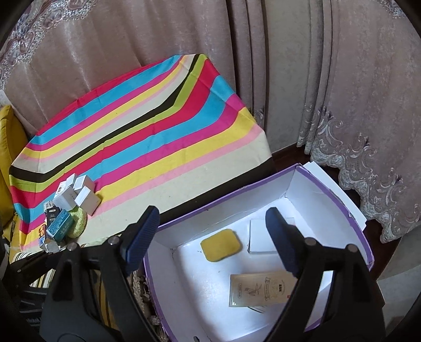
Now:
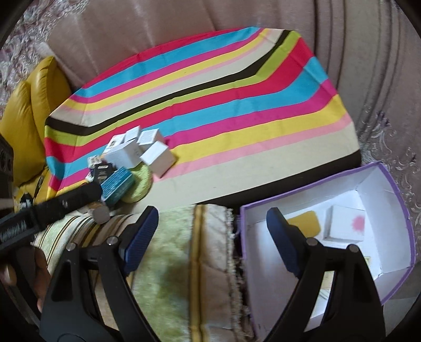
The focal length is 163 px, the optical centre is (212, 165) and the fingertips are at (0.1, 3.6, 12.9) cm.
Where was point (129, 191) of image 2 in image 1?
[71, 228]
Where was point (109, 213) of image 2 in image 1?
[58, 246]
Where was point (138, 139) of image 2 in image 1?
[74, 184]
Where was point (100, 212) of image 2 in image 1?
[52, 246]
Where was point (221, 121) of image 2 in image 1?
[136, 160]
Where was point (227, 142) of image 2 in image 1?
[137, 179]
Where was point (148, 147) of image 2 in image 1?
[79, 192]
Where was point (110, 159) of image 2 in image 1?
[57, 204]
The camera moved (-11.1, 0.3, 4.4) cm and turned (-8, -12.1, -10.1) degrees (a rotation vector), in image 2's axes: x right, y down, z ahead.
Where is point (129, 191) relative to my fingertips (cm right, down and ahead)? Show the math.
Same point in image 1: (71, 228)
Lens distortion: too large to triangulate
Estimated depth ≈ 24.5 cm
Right of the camera ≈ -13.9 cm
Down from the camera ≈ 4.4 cm
Offset = (right, down, depth) − fingertips = (-13.9, 4.4, 24.5) − (0.1, 3.6, 12.9) = (-14.0, 0.8, 11.6) cm
Between the fingers? no
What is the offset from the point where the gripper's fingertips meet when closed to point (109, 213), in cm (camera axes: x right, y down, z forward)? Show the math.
Same point in image 1: (58, 246)
Lens distortion: too large to triangulate
Estimated depth ≈ 19.2 cm
Right of the camera ≈ -14.8 cm
Down from the camera ≈ 6.9 cm
Offset = (right, down, depth) − fingertips = (-14.8, 6.9, 19.2) − (0.1, 3.6, 12.9) = (-14.9, 3.3, 6.3) cm
Between the fingers? no
